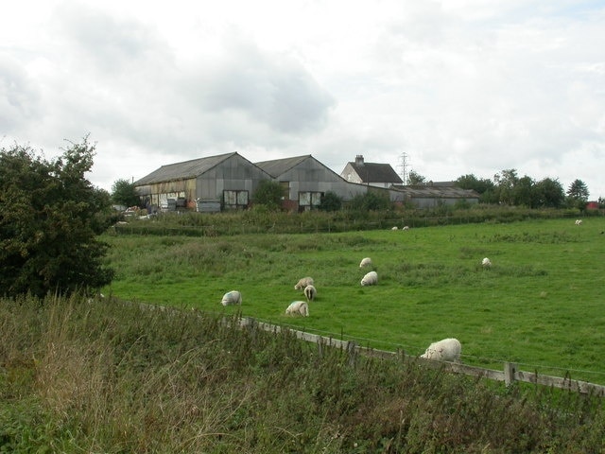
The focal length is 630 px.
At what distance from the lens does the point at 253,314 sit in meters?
20.0

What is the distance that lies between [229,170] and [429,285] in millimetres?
45729

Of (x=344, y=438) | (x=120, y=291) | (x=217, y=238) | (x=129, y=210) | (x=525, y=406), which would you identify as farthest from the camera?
(x=129, y=210)

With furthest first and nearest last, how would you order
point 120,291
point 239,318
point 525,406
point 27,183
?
point 120,291 > point 27,183 > point 239,318 > point 525,406

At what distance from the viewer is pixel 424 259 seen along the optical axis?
33375 millimetres

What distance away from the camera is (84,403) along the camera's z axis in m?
6.38

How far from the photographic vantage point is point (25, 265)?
574 inches

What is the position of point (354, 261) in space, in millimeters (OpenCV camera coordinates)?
(2843, 1870, 33969)

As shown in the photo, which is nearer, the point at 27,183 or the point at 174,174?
the point at 27,183

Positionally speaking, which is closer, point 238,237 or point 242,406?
point 242,406

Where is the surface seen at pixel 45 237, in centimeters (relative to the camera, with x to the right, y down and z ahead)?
(-595, 25, 1454)

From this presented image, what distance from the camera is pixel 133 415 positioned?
6.04 meters

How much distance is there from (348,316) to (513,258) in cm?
1732

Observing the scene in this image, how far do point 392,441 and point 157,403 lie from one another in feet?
7.68

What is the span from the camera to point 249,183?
69125 millimetres

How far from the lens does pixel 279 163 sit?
78312mm

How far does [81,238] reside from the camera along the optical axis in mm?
15258

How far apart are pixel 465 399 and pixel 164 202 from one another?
214 feet

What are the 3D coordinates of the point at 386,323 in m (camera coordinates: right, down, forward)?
(2.43, 2.78, 18.17)

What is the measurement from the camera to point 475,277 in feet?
86.3

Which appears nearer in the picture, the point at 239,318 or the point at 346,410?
the point at 346,410

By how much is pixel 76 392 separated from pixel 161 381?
1019mm

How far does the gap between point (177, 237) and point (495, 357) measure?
3384 cm
